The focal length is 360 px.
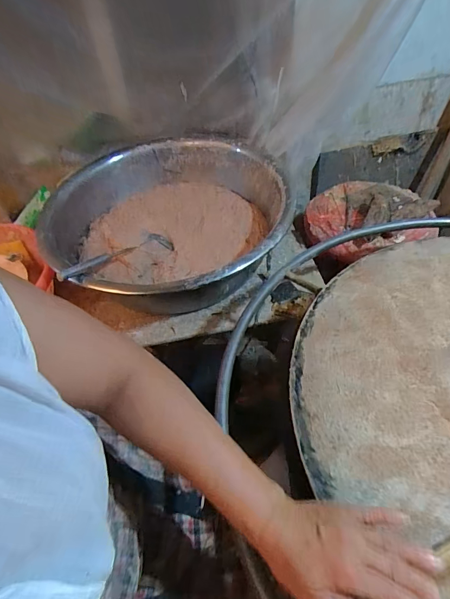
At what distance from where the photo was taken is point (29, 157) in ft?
3.443

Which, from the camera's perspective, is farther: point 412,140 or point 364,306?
point 412,140

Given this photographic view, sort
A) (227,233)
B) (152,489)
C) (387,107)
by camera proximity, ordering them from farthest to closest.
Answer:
(387,107)
(227,233)
(152,489)

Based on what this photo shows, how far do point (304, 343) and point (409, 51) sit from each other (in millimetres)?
952

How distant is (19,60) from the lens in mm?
885

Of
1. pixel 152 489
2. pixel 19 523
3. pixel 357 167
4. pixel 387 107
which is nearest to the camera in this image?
pixel 19 523

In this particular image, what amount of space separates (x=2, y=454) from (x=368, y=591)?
31.4 centimetres

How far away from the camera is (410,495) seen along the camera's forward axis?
0.393 meters

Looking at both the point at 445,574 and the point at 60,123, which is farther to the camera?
the point at 60,123

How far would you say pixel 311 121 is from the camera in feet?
3.413

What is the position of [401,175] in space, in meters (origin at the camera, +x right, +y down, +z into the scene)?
(0.603, -0.425, 1.232)

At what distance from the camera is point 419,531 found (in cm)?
37.1

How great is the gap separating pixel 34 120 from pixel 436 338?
3.613ft

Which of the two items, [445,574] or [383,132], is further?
[383,132]

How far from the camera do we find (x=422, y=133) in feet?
3.758

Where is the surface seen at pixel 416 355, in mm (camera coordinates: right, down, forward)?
(269, 78, 506)

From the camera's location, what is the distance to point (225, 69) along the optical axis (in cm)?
100.8

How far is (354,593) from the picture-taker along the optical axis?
1.010ft

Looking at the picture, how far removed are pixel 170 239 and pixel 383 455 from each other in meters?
0.719

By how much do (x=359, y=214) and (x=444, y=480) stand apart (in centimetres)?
70.1

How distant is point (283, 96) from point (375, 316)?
2.640 feet

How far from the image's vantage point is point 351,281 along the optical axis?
0.609 metres

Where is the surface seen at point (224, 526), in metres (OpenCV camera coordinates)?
(0.000, 0.335, 0.533)
